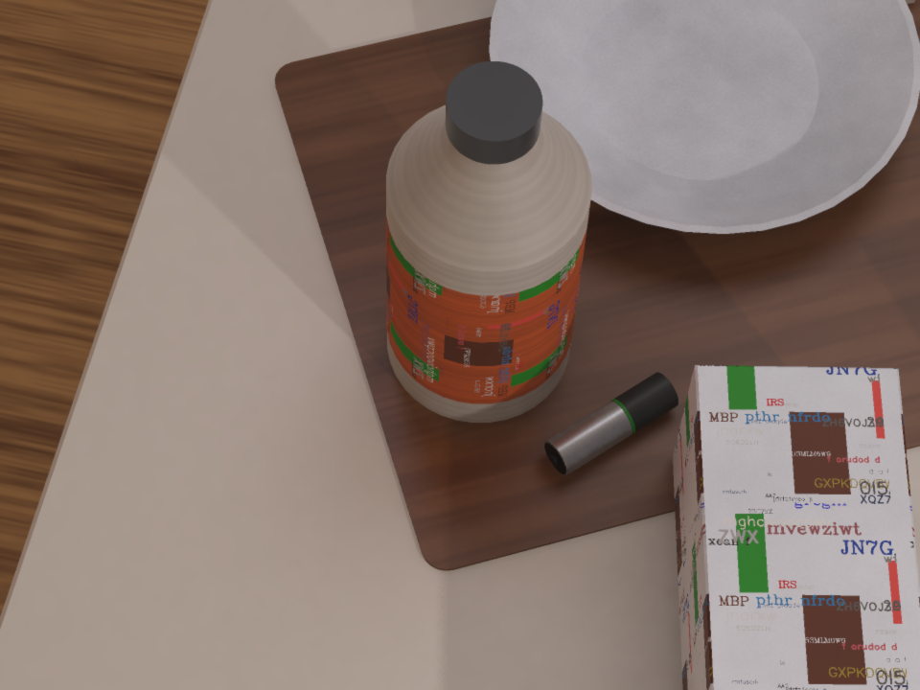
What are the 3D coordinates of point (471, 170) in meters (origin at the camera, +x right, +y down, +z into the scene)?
(0.003, -0.055, 0.725)

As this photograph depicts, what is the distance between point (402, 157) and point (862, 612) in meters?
0.207

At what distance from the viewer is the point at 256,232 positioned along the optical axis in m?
0.872

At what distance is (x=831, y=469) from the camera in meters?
0.750

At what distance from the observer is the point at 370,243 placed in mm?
869

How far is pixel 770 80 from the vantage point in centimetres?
90.5

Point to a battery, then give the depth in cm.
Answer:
[611, 424], 82.0 cm

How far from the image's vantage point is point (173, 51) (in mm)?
1692

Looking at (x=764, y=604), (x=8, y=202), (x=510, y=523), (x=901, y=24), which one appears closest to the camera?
(x=764, y=604)

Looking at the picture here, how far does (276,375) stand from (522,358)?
100mm

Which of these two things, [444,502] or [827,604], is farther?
[444,502]

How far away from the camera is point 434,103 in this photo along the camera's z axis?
90.1 cm

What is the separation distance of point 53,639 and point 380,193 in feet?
0.695

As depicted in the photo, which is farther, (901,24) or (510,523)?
(901,24)

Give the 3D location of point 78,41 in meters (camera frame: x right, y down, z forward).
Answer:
(-0.280, -0.222, 1.694)

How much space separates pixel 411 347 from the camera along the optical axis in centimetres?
80.7

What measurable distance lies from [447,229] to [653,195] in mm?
154

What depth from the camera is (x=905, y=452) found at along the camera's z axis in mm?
753
